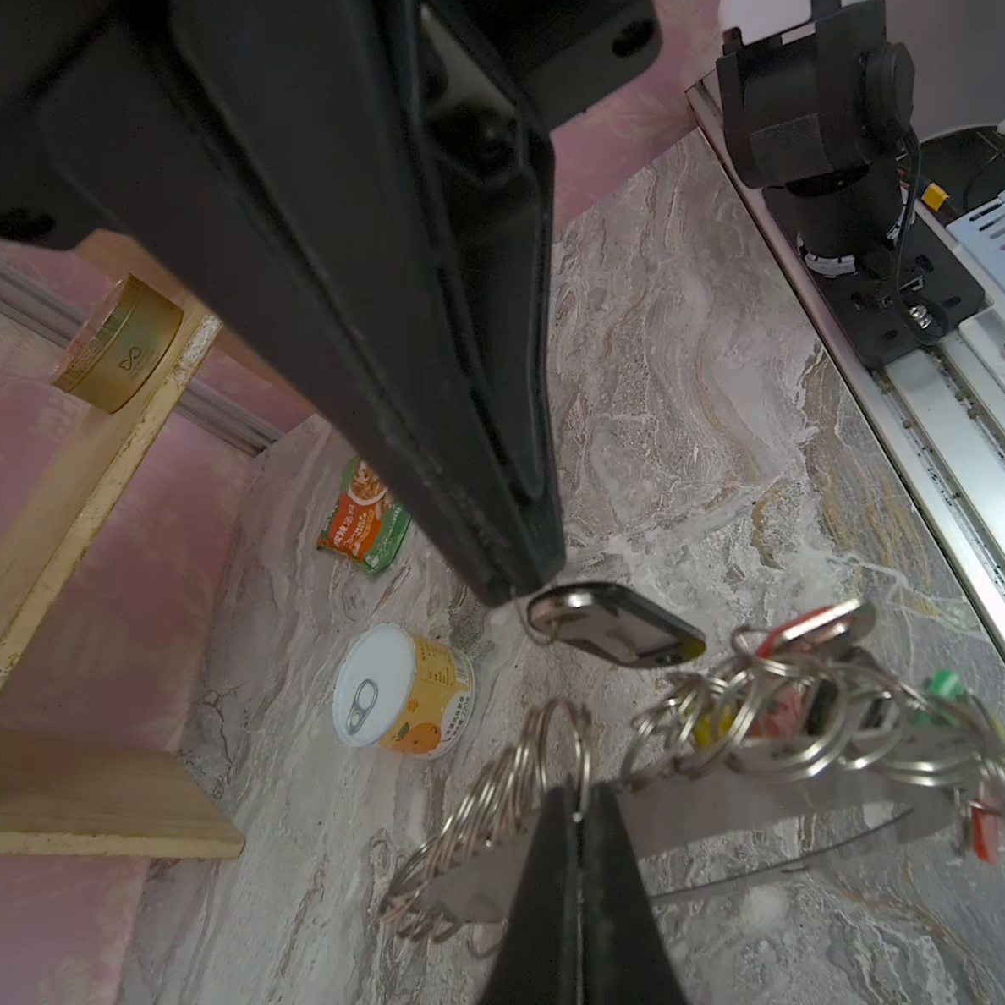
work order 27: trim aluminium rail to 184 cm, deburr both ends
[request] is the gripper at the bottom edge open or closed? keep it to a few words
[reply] it looks closed
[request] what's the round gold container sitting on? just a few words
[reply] the shelf on the left
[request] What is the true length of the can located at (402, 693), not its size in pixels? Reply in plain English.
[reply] I make the can located at (402, 693) about 9.7 cm.
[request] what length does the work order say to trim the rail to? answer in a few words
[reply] 184 cm
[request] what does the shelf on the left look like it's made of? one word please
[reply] wood
